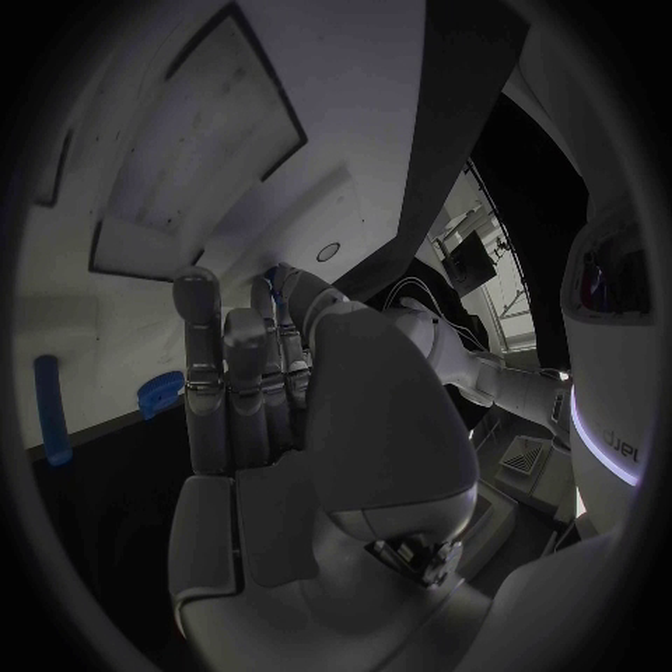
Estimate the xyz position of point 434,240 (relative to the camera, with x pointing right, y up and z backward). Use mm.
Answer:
(892, 659, -1411)

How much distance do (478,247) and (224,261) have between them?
68.31 inches

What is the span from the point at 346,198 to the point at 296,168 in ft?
0.14

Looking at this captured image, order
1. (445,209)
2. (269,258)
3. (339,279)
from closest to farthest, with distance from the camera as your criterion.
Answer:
(269,258) < (339,279) < (445,209)

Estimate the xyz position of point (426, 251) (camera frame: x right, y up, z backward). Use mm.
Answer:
(797, 566, -1412)

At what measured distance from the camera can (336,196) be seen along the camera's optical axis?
9.6 centimetres

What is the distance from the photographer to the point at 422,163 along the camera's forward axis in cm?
10.6

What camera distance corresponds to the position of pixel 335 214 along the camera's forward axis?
112 mm

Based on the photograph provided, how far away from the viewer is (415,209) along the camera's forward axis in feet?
0.58

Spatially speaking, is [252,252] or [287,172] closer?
[287,172]

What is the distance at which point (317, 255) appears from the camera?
0.496ft

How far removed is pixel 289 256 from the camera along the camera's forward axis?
5.12 inches

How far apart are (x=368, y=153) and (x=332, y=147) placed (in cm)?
2.4

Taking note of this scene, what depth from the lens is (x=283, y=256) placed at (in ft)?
0.41

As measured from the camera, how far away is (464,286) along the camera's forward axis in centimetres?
146.6

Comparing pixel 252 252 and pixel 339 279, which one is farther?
pixel 339 279

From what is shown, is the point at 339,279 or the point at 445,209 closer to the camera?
the point at 339,279

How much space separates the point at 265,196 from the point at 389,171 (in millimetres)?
78

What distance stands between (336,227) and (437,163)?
0.323 ft

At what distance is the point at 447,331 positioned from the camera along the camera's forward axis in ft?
1.18

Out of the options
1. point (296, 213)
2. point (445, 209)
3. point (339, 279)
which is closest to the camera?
point (296, 213)

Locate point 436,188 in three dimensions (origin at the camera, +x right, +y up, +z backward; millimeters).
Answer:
(111, 125, -159)

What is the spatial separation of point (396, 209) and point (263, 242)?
12.3 cm
